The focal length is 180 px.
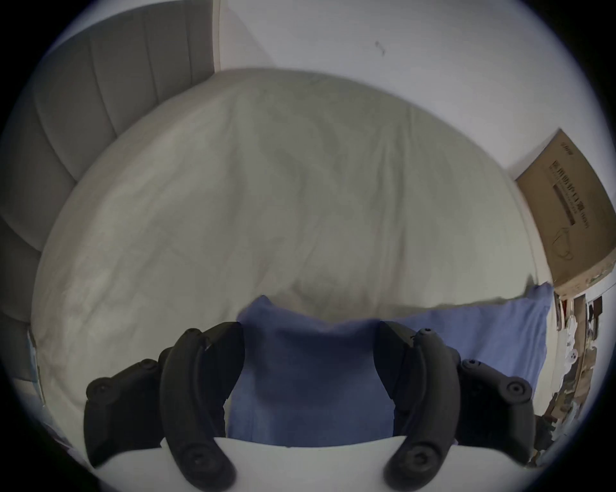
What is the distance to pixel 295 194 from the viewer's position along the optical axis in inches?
6.42

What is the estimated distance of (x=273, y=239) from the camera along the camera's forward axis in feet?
0.459

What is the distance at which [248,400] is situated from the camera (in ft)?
0.306

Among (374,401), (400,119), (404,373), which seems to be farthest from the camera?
(400,119)

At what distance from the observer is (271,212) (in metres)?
0.151

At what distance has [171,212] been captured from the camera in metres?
0.137

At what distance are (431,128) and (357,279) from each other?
0.484m

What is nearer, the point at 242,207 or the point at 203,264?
the point at 203,264

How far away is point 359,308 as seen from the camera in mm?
125

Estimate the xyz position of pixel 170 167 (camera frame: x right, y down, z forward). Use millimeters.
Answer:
(-163, -94, 162)

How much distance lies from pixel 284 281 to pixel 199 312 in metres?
0.065

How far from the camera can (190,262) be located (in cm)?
12.1

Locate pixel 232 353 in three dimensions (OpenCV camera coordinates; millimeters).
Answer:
(-43, 61, 87)

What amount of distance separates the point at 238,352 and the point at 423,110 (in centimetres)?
78.4

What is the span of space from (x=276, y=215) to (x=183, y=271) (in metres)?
0.088

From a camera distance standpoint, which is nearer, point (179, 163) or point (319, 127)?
point (179, 163)

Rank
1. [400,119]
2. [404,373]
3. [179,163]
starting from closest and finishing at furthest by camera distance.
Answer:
[404,373], [179,163], [400,119]

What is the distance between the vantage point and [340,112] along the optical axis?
0.873 ft

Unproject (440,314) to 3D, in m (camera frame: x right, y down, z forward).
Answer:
(0.126, 0.065, 0.137)

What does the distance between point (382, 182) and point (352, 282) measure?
0.127 metres

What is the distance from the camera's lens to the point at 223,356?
0.076 m

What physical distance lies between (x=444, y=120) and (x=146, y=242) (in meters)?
0.880

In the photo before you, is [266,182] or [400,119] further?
[400,119]
